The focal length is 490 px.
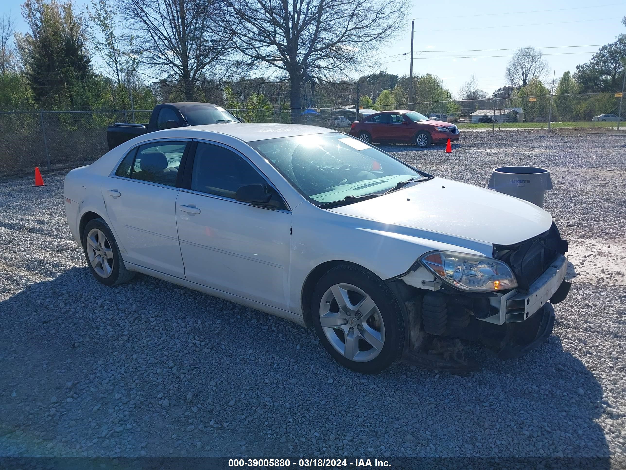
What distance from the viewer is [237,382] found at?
3.46 m

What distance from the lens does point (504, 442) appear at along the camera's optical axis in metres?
2.75

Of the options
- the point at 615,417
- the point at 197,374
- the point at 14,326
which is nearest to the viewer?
the point at 615,417

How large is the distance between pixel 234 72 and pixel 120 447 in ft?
73.8

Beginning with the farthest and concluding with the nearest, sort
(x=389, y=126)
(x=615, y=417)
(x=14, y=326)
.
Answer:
(x=389, y=126)
(x=14, y=326)
(x=615, y=417)

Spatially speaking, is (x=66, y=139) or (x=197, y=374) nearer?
(x=197, y=374)

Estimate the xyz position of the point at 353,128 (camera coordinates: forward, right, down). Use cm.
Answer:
(2175, 182, -474)

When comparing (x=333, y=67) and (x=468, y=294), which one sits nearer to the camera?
(x=468, y=294)

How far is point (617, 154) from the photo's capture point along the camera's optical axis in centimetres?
1512

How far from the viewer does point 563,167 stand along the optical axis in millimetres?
12727

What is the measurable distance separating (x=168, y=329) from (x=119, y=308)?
0.80m

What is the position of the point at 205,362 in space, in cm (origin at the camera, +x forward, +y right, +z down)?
(374, -83, 98)

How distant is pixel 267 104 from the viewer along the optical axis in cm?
2411

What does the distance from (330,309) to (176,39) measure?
25725mm

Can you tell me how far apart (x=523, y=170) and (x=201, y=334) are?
4426 millimetres

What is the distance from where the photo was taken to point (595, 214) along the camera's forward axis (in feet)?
24.9

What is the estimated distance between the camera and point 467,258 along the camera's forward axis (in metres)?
3.06

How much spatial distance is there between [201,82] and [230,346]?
2382 centimetres

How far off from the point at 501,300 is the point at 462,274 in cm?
29

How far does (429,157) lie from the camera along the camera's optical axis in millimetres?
16531

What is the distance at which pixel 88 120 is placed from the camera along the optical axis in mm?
17922

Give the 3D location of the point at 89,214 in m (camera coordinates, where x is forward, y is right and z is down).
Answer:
(5.36, -2.47, -0.22)

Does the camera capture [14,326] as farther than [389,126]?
No
